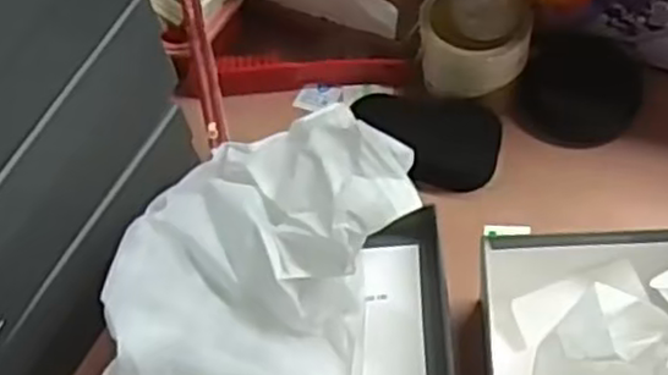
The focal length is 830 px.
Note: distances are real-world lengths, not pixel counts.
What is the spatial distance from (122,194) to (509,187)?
292mm

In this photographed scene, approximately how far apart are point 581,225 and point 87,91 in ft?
1.22

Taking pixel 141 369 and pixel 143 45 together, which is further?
pixel 143 45

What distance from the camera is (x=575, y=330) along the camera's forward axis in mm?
461

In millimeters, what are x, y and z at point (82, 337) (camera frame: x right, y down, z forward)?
(-174, 105, 600)

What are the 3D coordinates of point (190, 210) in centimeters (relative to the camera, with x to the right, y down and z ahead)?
(-9.3, 1.5, 55.4)

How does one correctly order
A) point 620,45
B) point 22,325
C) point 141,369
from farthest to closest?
point 620,45 > point 22,325 > point 141,369

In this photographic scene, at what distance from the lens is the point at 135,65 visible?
55.9 cm

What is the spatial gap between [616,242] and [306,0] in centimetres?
34.1

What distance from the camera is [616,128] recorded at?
26.37 inches

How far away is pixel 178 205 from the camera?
55.5 centimetres

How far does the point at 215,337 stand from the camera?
0.54 metres

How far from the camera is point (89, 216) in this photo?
567mm

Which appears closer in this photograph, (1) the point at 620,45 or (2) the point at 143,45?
(2) the point at 143,45

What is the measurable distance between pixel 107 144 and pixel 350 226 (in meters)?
0.17

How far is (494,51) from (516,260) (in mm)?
166

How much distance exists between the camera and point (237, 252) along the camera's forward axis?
548mm

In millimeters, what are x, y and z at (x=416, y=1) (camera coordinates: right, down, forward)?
(67, -150, 658)

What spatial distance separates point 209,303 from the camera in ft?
1.81

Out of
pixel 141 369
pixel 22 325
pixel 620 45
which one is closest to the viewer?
pixel 141 369

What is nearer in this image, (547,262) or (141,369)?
(141,369)

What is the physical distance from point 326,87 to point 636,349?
38.7 centimetres

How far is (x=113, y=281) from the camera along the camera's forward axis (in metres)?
0.52
